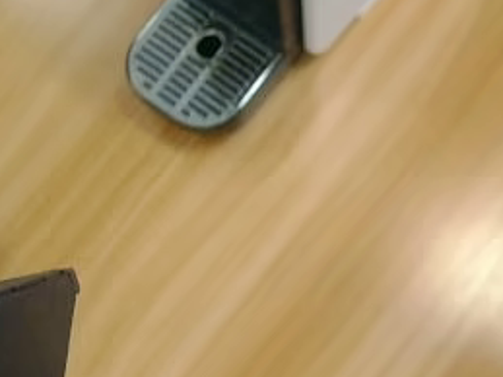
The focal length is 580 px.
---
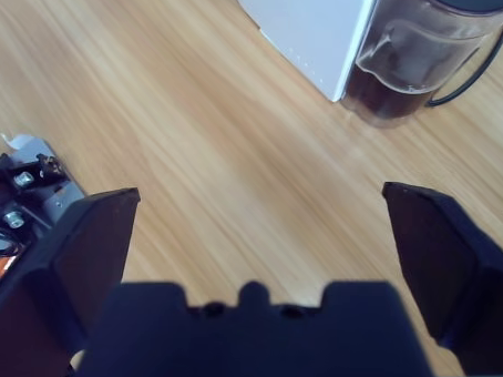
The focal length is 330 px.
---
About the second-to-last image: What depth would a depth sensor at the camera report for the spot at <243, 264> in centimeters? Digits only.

36.8

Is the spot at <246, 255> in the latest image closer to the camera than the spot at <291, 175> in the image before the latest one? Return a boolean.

true

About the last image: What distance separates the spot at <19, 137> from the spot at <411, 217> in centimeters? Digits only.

42.2

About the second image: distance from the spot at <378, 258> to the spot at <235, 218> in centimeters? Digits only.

14.8

